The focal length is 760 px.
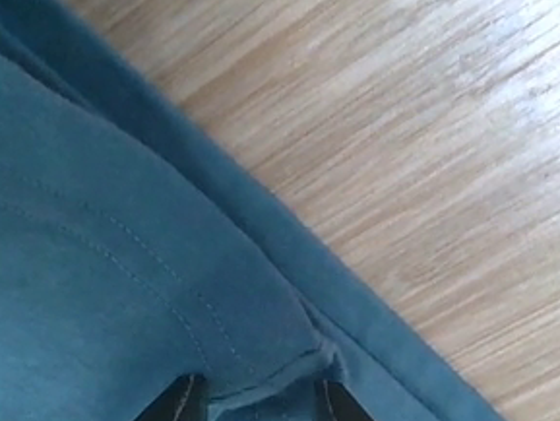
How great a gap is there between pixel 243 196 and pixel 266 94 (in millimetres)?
20

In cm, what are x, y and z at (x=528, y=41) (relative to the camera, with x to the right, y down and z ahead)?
(4.3, -2.9, 13.7)

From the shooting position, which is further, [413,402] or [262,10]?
[413,402]

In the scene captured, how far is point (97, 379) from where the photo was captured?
15.9cm

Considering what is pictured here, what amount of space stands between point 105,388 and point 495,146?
0.094 meters

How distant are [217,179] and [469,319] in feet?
0.196

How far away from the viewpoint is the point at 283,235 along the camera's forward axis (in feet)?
0.489

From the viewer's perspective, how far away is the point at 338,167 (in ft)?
0.477

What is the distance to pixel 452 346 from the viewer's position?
159mm

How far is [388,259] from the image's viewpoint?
152 mm

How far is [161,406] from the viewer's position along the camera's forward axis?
0.397 feet

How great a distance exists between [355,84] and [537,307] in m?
0.060

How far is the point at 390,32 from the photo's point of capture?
0.448 feet

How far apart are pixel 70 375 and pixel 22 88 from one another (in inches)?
2.48

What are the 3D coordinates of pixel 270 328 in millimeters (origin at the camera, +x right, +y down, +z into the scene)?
(-2, 24, 154)

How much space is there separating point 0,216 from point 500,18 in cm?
9.6

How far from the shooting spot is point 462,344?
0.159 meters

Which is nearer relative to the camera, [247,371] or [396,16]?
[396,16]

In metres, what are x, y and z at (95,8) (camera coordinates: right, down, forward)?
(-0.032, -0.034, 0.135)

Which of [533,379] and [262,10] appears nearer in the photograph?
[262,10]

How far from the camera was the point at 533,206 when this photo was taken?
0.148m
